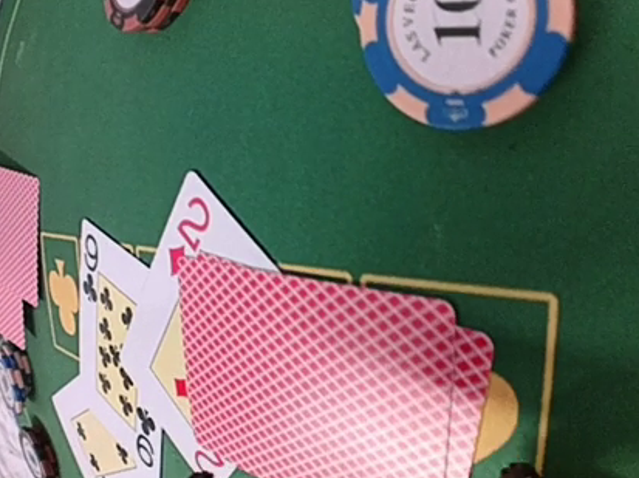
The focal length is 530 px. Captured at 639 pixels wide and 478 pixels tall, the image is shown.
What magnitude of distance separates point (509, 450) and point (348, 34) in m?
0.093

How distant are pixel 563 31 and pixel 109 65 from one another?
0.154m

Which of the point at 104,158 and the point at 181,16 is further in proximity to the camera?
the point at 104,158

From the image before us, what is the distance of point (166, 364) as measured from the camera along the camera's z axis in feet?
0.554

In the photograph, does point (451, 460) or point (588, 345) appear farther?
point (451, 460)

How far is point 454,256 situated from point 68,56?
17.7 centimetres

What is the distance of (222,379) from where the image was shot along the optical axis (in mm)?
150

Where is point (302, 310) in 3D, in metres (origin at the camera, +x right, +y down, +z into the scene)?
(-0.004, 0.017, 0.126)

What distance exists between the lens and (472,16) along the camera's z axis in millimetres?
81

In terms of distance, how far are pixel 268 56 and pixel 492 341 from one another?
0.272ft

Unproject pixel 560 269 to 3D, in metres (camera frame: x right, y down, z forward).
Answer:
(0.042, 0.006, 0.087)

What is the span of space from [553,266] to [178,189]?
10.6cm

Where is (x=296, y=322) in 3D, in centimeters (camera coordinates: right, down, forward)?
(-0.6, 2.0, 12.8)

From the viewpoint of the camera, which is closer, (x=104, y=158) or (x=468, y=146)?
(x=468, y=146)

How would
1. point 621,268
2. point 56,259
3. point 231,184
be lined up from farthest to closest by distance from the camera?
point 56,259 → point 231,184 → point 621,268

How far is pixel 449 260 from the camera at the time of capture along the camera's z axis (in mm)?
101

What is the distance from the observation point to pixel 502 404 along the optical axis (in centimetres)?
9.7

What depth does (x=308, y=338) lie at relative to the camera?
0.126 metres

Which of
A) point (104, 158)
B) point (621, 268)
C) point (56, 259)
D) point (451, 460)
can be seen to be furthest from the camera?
point (56, 259)

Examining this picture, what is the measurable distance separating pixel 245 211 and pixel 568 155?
0.081 metres

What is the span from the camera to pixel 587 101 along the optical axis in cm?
8.0

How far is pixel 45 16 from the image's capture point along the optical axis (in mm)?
210

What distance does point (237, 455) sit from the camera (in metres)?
0.151
